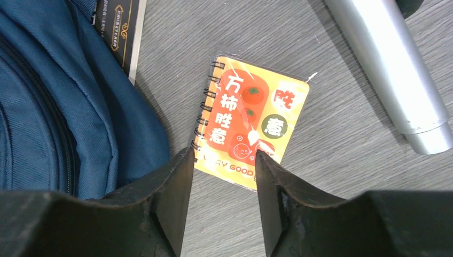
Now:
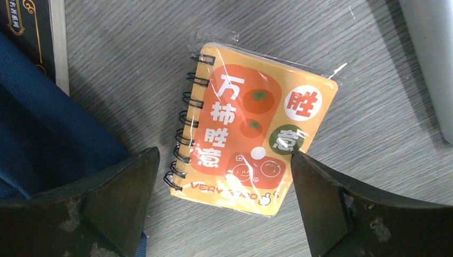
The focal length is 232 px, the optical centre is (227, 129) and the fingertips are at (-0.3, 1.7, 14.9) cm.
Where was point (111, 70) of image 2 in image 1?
[161, 74]
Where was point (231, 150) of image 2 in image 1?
[233, 131]
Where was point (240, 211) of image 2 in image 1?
[240, 185]
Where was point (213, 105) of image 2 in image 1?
[222, 96]
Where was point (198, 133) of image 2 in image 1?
[211, 115]
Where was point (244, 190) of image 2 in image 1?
[243, 167]
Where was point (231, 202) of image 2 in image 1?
[232, 176]
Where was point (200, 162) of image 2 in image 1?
[211, 138]
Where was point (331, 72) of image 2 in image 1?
[306, 78]
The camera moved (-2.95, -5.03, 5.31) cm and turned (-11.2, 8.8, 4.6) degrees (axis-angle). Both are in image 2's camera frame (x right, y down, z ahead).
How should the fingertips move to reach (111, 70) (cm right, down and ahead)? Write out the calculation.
Same point in image 1: (161, 74)
Lens distortion: small
Without the rotation = (161, 74) rotated by (11.2, -8.8, -4.6) degrees = (107, 26)
Parallax in y = 26 − 70 = -44 px
Pixels from centre = 26 − 129 = -103 px
Depth = (focal length × move down − pixels from centre × move ahead) / parallax = (232 × (-5.03) − (-103) × 5.31) / (-44) = (-1166.96 − (-546.93)) / (-44) = -620.03 / (-44) = 14.1 cm
Right of the camera = (x − centre x) × depth / focal length = (111 − 227) × 14.1 / 232 = -7.0 cm
Down from the camera = (y − centre y) × depth / focal length = (70 − 129) × 14.1 / 232 = -3.6 cm
From the fingertips = (right, down, depth) − fingertips = (-7.0, -3.6, 14.1) − (-0.3, 1.7, 14.9) = (-6.7, -5.3, -0.8) cm
If I closed now, would that point be between the fingertips? no
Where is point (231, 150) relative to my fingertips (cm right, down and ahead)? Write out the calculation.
Same point in image 1: (233, 131)
Lens distortion: small
Without the rotation = (233, 131) rotated by (11.2, -8.8, -4.6) degrees = (195, 86)
Parallax in y = 86 − 150 = -64 px
Pixels from centre = 86 − 129 = -43 px
Depth = (focal length × move down − pixels from centre × move ahead) / parallax = (232 × (-5.03) − (-43) × 5.31) / (-64) = (-1166.96 − (-228.33)) / (-64) = -938.63 / (-64) = 14.7 cm
Right of the camera = (x − centre x) × depth / focal length = (231 − 227) × 14.7 / 232 = 0.3 cm
Down from the camera = (y − centre y) × depth / focal length = (150 − 129) × 14.7 / 232 = 1.3 cm
From the fingertips = (right, down, depth) − fingertips = (0.3, 1.3, 14.7) − (-0.3, 1.7, 14.9) = (0.6, -0.4, -0.2) cm
If I closed now, would that point be between the fingertips? yes
